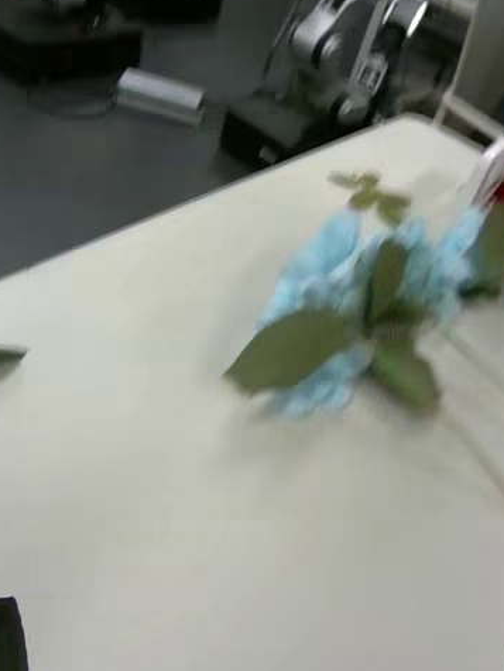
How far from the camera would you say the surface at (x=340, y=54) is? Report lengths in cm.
Depth: 205 centimetres.
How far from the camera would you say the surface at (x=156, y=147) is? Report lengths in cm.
Depth: 235 centimetres.
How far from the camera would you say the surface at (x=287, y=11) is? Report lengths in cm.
Depth: 431 centimetres.
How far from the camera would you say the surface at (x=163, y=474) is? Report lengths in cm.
Depth: 39 centimetres.
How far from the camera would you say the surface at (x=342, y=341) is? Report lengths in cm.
Depth: 45 centimetres.
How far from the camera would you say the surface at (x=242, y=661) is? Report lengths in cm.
Depth: 32 centimetres.
